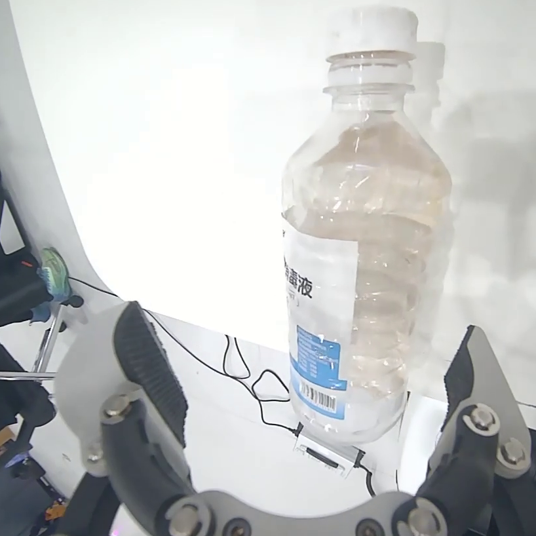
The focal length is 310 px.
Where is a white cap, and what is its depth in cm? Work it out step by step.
Pixel: (373, 32)
Opposite edges: (371, 6), (373, 50)
Size in pixels = sqrt((373 - 371)^2 + (50 - 6)^2) = 44 px
Real size: about 1.2 cm
Depth = focal length * real size / size in pixels = 310 * 1.2 / 44 = 8.5 cm
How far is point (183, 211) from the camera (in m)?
0.214
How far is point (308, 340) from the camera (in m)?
0.132
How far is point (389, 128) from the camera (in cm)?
9.9
